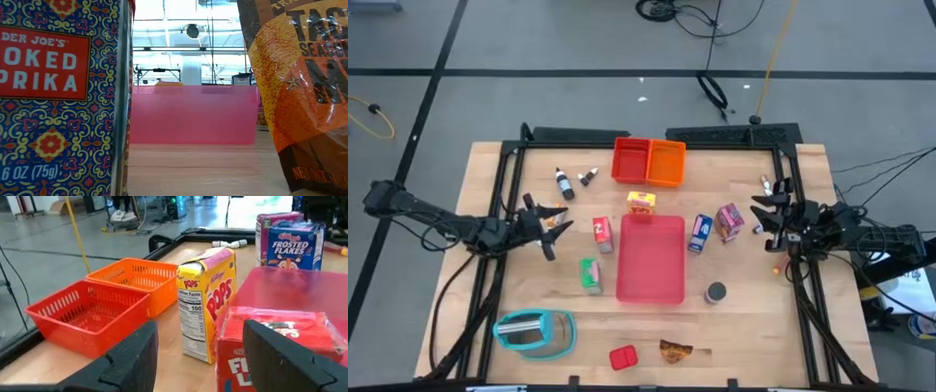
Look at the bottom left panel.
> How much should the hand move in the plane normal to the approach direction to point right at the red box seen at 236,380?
32 millimetres to the right, 70 millimetres down.
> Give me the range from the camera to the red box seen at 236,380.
Around 181 millimetres.
